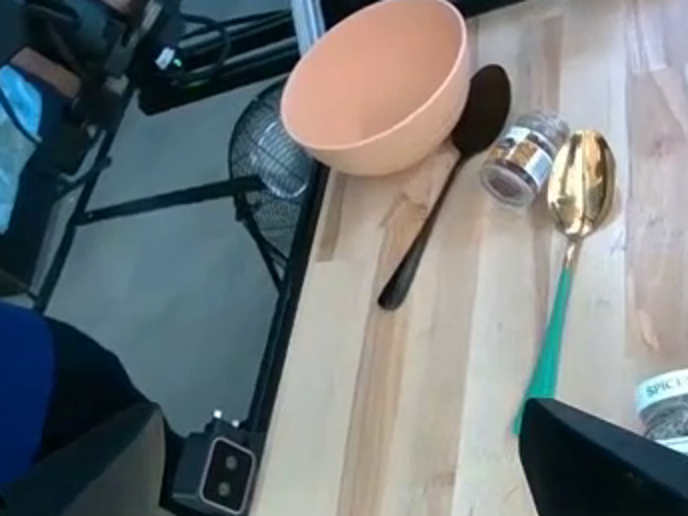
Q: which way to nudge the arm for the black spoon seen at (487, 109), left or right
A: right
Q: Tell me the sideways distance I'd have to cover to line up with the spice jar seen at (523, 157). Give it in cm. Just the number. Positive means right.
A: 13.6
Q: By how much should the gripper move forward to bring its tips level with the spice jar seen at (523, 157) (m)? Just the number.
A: 0.333
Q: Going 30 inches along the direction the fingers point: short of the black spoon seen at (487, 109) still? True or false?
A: False
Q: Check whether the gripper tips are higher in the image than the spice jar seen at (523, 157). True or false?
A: False
